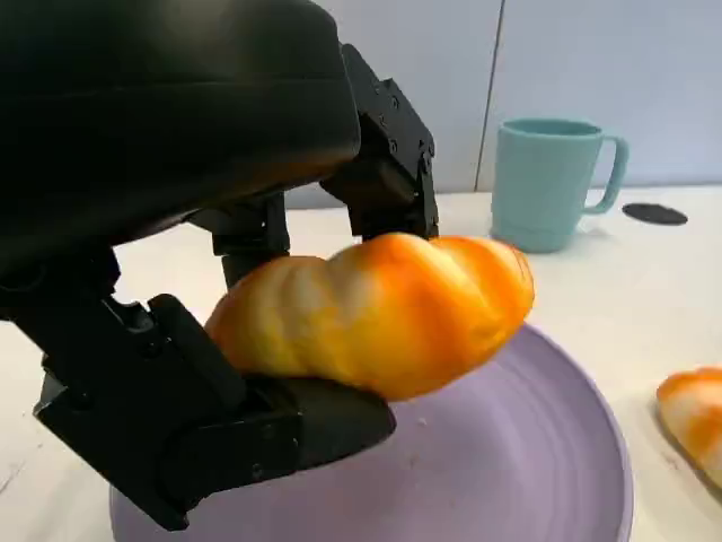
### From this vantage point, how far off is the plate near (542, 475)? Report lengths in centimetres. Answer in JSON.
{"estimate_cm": 17.4}

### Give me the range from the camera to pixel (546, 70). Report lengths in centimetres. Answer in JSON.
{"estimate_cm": 40.8}

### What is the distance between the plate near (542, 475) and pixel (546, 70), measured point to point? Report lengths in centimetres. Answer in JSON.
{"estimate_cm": 36.9}

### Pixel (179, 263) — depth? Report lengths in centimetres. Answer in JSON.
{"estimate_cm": 34.3}

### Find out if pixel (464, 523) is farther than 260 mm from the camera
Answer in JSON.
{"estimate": false}

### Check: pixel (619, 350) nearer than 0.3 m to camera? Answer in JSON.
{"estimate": true}

